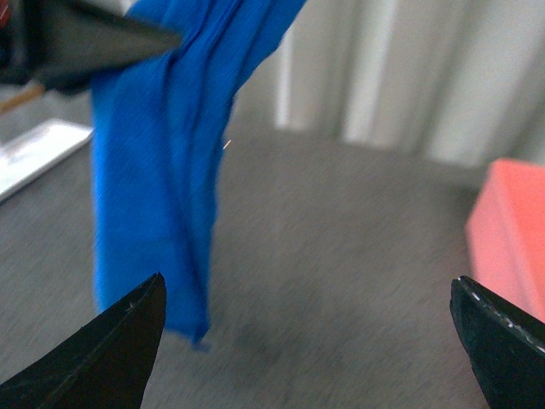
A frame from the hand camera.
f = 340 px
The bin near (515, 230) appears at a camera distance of 32.5 cm.
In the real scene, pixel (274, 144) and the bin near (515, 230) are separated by 37.1 cm, point to point.
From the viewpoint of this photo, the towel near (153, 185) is 17.1 cm away.
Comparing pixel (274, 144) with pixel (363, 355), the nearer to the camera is pixel (363, 355).
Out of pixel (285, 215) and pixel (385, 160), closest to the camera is pixel (285, 215).
